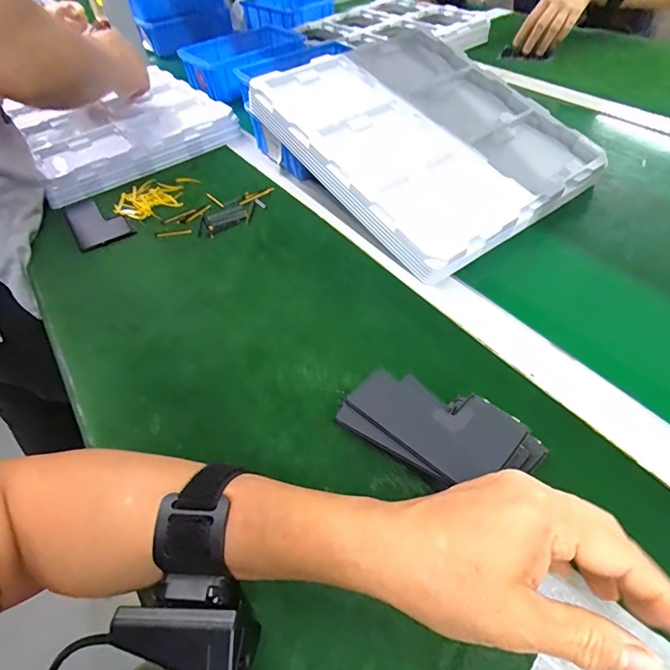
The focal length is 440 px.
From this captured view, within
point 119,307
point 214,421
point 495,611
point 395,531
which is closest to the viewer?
point 495,611

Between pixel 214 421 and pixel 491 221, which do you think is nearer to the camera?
pixel 214 421

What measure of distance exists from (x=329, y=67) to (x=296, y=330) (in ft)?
1.166

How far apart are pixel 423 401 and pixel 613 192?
38.8 cm

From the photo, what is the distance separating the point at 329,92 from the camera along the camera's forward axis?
51.9cm

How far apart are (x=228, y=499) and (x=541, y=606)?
0.495 feet

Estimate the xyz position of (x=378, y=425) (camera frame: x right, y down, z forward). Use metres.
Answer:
(0.030, 0.063, 0.303)

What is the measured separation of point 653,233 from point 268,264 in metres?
0.402

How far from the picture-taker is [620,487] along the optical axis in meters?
0.282

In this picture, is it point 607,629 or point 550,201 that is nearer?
point 607,629

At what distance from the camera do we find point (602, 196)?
502 mm

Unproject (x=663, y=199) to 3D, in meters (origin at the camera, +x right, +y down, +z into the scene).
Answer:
(0.367, -0.152, 0.491)

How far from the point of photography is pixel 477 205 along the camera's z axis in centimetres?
43.7

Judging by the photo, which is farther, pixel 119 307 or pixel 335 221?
pixel 335 221

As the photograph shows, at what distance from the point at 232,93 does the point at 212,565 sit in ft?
2.435

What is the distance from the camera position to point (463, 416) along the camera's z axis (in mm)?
297

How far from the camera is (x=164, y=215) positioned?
1.728 feet

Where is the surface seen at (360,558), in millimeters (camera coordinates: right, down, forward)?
(11, 100, 198)

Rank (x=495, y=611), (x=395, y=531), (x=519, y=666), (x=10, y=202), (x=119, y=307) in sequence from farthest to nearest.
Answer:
(x=10, y=202), (x=119, y=307), (x=519, y=666), (x=395, y=531), (x=495, y=611)

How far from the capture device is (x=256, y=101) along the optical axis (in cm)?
51.3

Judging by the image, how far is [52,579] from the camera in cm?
22.4

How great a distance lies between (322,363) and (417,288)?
12.0 cm

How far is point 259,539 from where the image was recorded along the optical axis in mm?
212
